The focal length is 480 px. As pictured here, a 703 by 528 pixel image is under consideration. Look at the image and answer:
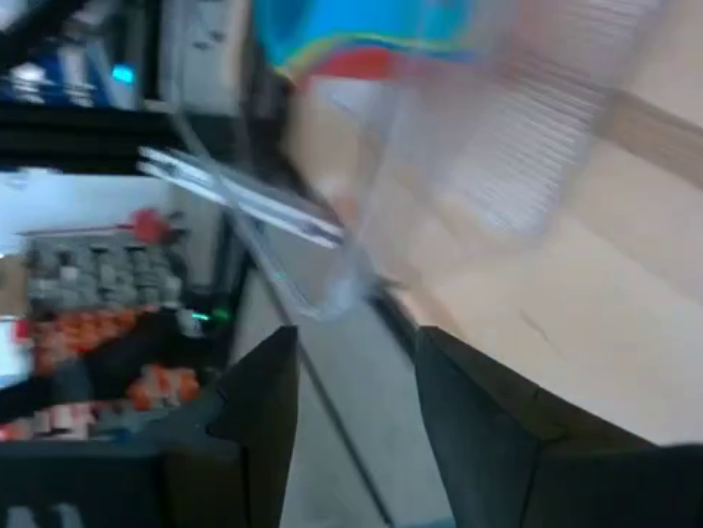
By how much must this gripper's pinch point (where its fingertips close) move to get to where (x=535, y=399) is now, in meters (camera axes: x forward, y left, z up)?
(-0.038, -0.025, -0.001)

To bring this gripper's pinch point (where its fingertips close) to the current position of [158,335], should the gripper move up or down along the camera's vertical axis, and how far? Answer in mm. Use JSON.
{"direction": "down", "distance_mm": 58}

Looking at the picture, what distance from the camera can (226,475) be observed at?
5.0cm

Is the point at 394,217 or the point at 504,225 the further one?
the point at 394,217

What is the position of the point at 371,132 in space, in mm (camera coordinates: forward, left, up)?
(293, -12, 80)

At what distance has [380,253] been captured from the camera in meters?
0.294

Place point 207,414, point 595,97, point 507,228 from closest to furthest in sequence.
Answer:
1. point 207,414
2. point 595,97
3. point 507,228

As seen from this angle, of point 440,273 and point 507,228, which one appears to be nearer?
point 507,228

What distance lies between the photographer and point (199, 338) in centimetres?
51.4

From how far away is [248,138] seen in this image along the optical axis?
397 mm

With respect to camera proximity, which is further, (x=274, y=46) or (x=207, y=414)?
(x=274, y=46)

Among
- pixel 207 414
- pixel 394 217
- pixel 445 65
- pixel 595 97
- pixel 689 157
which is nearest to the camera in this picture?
pixel 207 414

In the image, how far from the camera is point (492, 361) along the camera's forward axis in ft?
0.286

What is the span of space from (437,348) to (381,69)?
0.145 metres

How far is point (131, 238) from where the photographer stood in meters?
3.841

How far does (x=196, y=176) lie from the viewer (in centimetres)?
34.2

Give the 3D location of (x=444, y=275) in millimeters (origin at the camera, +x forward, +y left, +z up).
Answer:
(248, -47, -6)

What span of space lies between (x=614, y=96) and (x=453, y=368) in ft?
0.451

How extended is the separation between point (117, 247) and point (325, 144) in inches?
152.86

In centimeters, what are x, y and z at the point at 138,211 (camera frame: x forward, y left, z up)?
(376.9, 175.2, 42.7)

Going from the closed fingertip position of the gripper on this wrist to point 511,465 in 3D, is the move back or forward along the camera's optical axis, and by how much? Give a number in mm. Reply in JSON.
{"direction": "back", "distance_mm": 44}

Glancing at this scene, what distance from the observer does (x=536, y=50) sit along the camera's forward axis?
0.195m

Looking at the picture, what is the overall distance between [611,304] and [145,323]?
1.497ft

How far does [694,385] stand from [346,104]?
240 mm

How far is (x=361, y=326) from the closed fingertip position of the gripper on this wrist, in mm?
207

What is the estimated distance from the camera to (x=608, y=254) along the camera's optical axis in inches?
6.95

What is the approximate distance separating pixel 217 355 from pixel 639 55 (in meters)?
0.469
